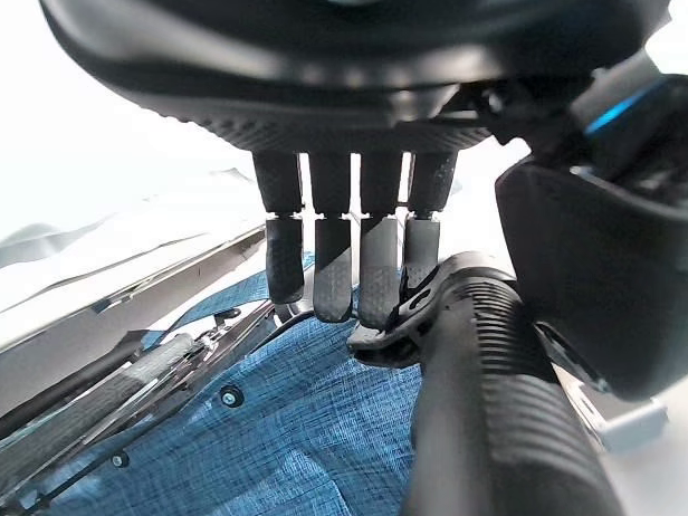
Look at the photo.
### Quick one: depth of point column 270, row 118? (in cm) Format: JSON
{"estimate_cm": 6.5}

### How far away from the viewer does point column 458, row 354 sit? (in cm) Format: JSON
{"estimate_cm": 6.5}

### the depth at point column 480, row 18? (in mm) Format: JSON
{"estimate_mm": 47}

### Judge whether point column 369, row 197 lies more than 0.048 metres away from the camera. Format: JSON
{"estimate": true}

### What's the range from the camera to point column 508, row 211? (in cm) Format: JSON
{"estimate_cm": 7.4}

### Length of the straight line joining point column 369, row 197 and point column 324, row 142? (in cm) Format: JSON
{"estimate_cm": 4.1}

